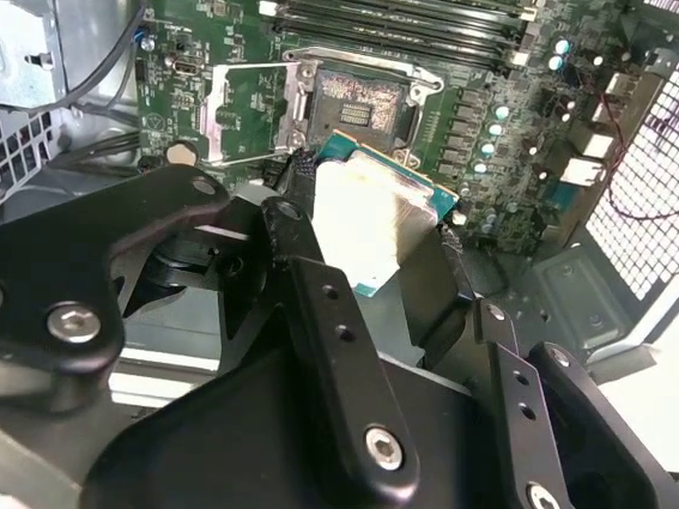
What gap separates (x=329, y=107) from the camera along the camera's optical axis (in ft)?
1.00

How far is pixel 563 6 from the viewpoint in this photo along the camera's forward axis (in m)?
0.27

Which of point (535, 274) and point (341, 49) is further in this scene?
point (535, 274)

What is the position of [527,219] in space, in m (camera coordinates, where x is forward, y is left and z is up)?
(0.359, -0.142, 0.026)

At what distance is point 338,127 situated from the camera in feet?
1.03

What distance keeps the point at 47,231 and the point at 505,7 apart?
25.1 centimetres

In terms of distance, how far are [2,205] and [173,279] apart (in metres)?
0.29

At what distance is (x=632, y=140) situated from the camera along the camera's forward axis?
0.28 metres

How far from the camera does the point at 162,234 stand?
0.290 ft

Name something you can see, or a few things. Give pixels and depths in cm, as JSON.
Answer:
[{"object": "cover", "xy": [243, 119], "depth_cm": 31.4}, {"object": "cpu", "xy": [374, 220], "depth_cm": 14.7}]

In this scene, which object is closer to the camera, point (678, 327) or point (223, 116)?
point (678, 327)

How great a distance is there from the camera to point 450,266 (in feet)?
0.45

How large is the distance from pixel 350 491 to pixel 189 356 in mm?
195

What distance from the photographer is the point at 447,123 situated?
0.31 meters

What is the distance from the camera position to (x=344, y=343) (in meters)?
0.08

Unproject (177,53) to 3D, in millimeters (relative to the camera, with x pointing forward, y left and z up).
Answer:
(288, 100, 124)

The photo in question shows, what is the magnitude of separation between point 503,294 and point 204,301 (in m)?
0.20

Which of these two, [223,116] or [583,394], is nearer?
[583,394]
